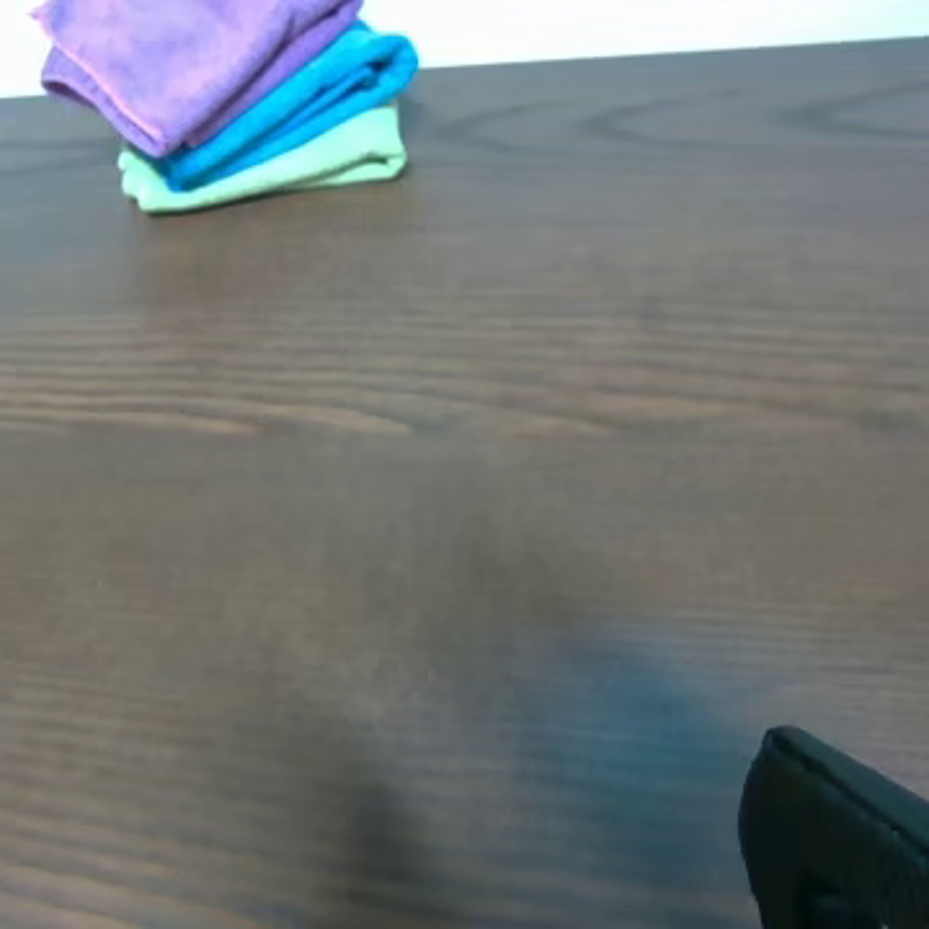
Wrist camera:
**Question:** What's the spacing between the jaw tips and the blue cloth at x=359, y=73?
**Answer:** About 42.5 centimetres

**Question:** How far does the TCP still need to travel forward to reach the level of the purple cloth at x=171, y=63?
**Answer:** About 39.5 centimetres

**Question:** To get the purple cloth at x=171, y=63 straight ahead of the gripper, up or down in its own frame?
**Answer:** Up

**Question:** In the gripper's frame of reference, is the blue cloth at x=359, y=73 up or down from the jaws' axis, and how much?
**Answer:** 6.4 centimetres up

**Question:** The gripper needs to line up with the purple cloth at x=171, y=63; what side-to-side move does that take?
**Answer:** 9.1 centimetres to the left

